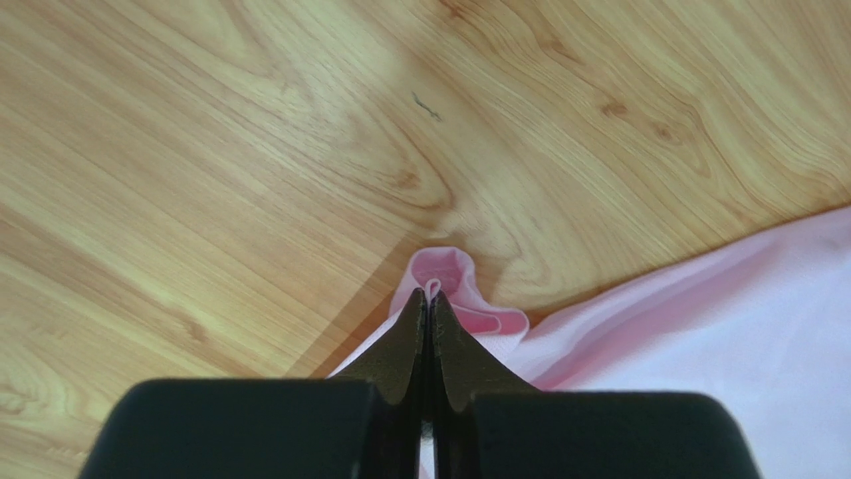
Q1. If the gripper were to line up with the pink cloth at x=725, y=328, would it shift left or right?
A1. Right

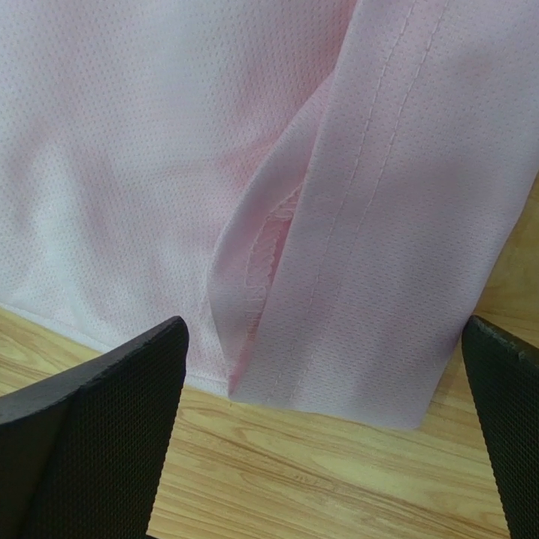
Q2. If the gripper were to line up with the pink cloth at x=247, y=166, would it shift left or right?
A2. Left

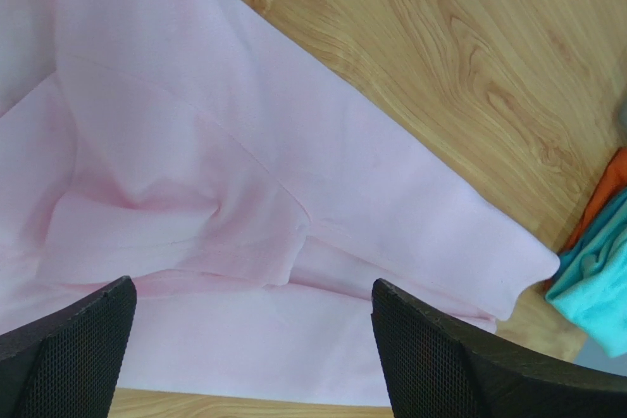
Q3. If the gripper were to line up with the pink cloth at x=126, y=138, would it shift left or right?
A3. Left

